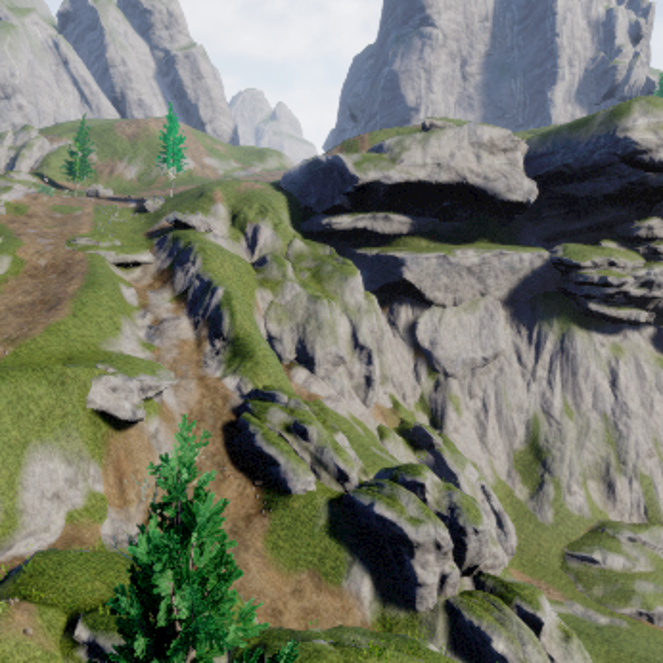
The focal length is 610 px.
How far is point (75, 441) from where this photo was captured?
3135 centimetres

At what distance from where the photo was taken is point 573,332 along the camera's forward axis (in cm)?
6859

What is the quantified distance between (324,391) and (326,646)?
113 ft

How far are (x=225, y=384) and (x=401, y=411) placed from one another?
77.8 ft

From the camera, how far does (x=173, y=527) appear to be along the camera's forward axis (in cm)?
751

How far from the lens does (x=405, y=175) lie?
214 ft

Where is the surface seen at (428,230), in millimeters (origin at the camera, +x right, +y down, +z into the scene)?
(10228, -11217, 70303)

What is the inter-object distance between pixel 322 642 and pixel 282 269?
139 feet

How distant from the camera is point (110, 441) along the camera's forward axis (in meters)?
32.8

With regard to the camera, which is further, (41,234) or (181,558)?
(41,234)

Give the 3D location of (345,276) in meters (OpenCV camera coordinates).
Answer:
(1.05, -5.38, 60.71)

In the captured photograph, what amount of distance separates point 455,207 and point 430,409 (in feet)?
73.7

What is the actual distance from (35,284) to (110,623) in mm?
32520

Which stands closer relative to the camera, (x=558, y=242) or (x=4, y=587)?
(x=4, y=587)

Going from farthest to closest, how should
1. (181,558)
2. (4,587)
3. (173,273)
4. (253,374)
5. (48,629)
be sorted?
(173,273) > (253,374) > (4,587) > (48,629) > (181,558)

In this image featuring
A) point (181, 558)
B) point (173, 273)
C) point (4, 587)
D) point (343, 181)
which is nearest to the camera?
point (181, 558)

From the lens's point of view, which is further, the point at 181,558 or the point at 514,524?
the point at 514,524

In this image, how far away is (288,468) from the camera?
34681mm

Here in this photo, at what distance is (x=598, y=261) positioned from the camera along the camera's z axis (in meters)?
66.9

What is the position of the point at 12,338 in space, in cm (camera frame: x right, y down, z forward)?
(-2020, 42, 3617)

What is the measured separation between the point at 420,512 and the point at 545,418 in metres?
38.2

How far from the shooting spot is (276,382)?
43.3 m

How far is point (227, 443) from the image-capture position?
123 ft
